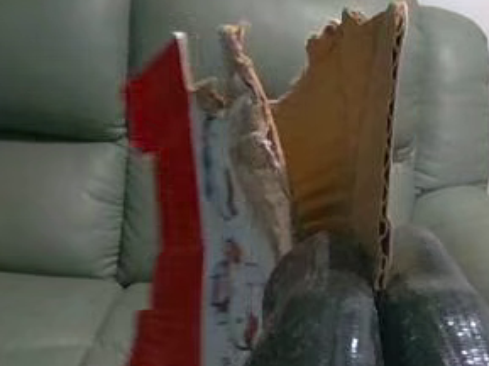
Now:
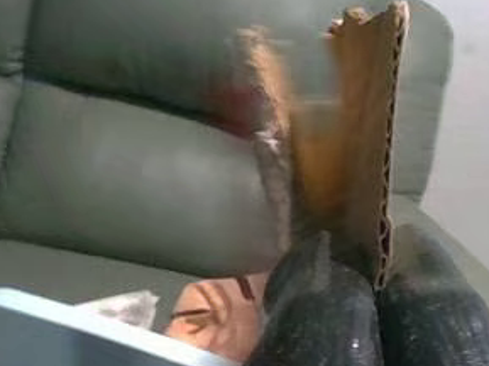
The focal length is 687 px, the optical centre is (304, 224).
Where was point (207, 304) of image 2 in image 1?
hidden
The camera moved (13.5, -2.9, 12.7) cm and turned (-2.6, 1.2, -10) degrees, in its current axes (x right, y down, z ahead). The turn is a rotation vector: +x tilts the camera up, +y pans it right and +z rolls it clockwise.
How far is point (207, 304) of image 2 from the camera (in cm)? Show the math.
Same point in image 1: hidden, so can't triangulate
Depth by eye: about 90.2 cm
